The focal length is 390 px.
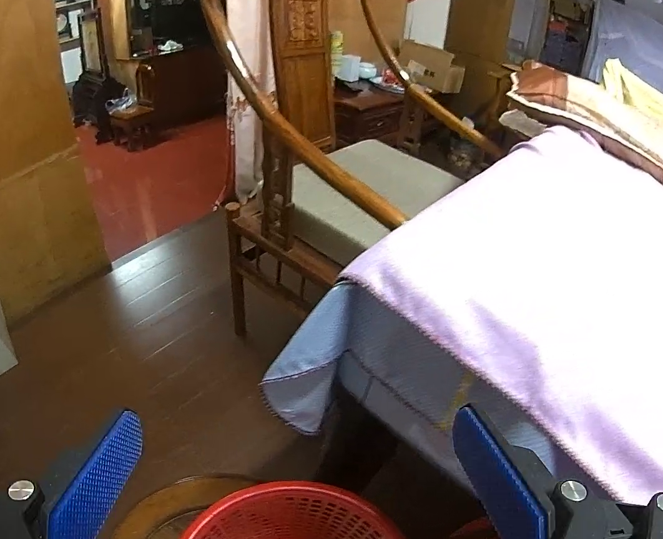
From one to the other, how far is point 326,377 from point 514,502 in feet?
0.652

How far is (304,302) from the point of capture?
2.704 feet

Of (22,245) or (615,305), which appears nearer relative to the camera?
(615,305)

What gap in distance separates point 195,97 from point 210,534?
339.0 centimetres

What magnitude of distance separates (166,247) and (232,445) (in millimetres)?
945

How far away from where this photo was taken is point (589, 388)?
0.537 ft

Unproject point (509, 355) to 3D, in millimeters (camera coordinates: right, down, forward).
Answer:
(92, 42, 179)

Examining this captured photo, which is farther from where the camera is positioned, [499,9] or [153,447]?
[499,9]

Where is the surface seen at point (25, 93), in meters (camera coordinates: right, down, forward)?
(-0.964, -0.606, 0.857)

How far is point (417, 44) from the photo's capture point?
214.9 cm

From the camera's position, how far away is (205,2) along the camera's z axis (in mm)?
567

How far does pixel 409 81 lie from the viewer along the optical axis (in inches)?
37.92

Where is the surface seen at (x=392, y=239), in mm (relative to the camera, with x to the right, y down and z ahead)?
(38, -19, 239)

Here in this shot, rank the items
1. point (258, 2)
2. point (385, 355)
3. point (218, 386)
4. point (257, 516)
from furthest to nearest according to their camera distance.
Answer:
point (258, 2)
point (218, 386)
point (257, 516)
point (385, 355)

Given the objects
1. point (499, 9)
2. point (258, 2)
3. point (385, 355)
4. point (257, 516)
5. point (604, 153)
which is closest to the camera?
point (385, 355)

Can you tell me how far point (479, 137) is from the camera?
91.9 cm

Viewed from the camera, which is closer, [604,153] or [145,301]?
[604,153]

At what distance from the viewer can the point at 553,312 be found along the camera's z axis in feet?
0.665

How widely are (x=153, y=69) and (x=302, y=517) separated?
3203mm

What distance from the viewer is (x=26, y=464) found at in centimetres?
67.5

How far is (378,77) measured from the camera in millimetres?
2024

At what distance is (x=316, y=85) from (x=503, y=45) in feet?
5.917

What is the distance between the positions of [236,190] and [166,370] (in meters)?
1.087
